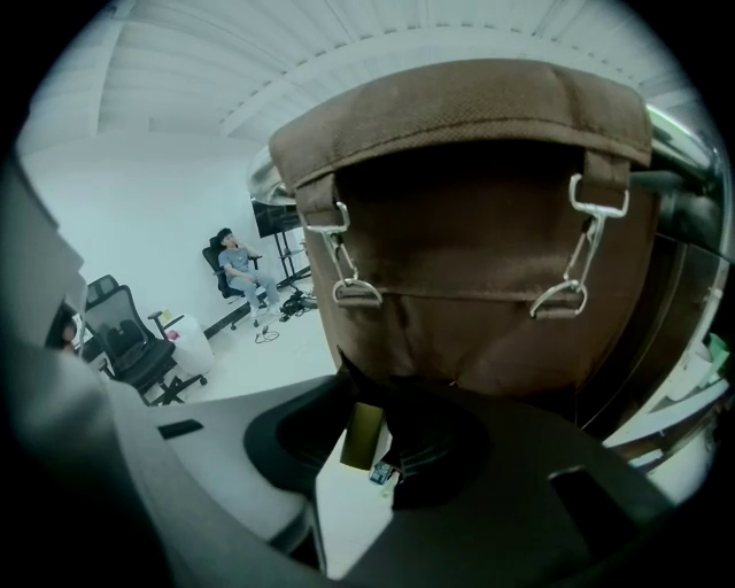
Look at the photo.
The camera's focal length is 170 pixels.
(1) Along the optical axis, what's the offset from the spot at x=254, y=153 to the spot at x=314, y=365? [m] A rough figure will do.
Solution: -0.8 m
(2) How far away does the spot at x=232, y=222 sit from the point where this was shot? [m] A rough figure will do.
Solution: 2.1 m
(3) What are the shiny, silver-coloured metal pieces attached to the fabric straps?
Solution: They are metal clips or hooks.
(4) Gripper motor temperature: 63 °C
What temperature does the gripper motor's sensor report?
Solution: The gripper motor's temperature is reported as 63 °C.
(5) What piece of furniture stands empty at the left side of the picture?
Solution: It is a black office chair with a mesh back.
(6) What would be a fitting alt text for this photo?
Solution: A fisheye view of a room with a large piece of brown fabric hanging close to the camera and a person seated in the background.
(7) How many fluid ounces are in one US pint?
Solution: 16 fluid ounces
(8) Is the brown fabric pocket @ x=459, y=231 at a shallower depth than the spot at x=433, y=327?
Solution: yep
